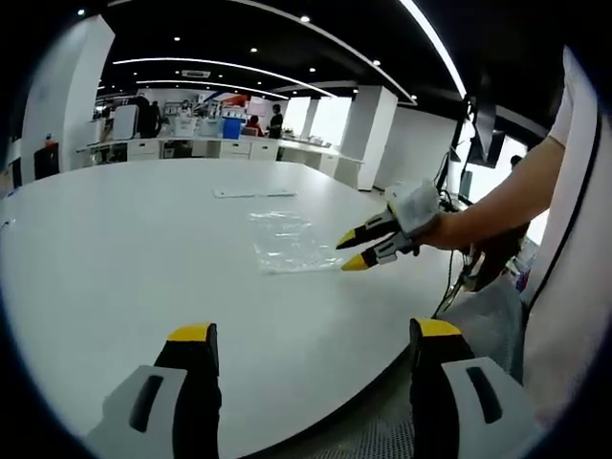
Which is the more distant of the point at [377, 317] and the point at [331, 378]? In terms of distance to the camera, between the point at [377, 317] and the point at [331, 378] the larger belongs to the point at [377, 317].
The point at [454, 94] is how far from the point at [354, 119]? The straight-line distance between the point at [354, 119] and the point at [454, 94] is 2.35 metres.
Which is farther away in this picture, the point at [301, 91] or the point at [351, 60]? Of the point at [301, 91] and the point at [351, 60], the one sitting further away is the point at [301, 91].
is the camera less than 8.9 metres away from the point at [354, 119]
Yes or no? yes
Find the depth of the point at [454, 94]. The scene depth at the point at [454, 94] is 2.57 metres.
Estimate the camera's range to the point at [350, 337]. The estimated depth of the point at [350, 337] from the camera is 0.25 metres.
